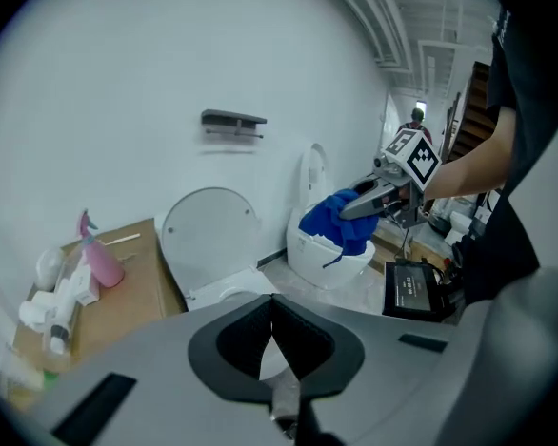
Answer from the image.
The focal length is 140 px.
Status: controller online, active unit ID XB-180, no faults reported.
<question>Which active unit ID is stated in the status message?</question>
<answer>XB-180</answer>
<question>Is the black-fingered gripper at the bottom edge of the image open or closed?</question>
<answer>It appears closed, with its black fingers meeting at the tips.</answer>
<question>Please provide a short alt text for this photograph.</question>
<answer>A hand-held gripper holds a blue cloth near white toilets in a white-walled room.</answer>
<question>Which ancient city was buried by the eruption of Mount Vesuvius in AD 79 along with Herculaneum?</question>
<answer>Pompeii</answer>
<question>Work out how far the cloth at (334, 223) is from the camera's viewpoint.</question>
<answer>250 mm</answer>
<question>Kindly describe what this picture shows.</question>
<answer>The picture shows a wrist-camera view of white toilets against a white wall, with a pink spray bottle on a brown surface at the left and a second gripper grasping a blue cloth at the right.</answer>
